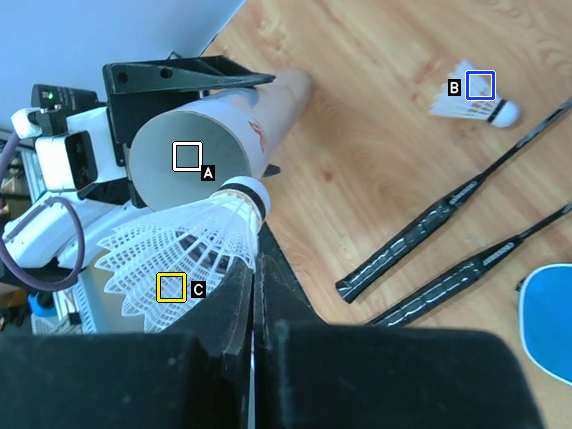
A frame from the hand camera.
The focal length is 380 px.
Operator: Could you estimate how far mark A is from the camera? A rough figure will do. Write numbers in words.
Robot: Eight inches.
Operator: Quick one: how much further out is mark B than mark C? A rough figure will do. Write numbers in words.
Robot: Ten inches.
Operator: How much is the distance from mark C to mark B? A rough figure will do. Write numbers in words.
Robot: Fifteen inches.
